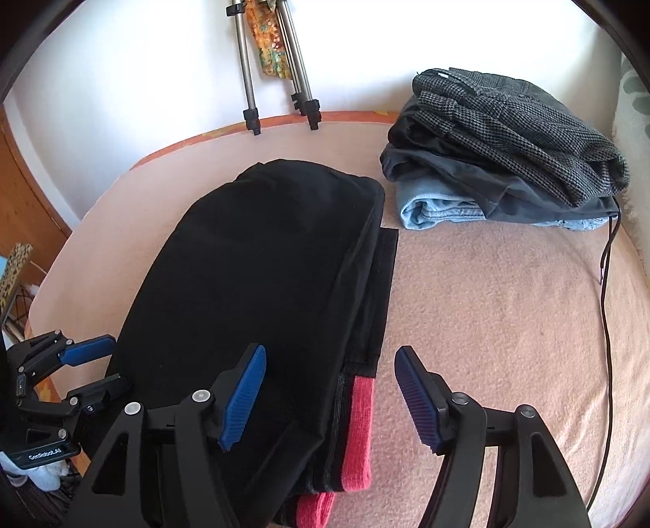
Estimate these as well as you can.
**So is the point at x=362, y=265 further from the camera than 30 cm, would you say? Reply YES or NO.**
NO

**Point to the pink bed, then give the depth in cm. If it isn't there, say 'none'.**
x=488, y=305, 14.0 cm

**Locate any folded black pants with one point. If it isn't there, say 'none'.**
x=259, y=285

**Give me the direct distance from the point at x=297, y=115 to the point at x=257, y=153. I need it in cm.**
Approx. 16.3 cm

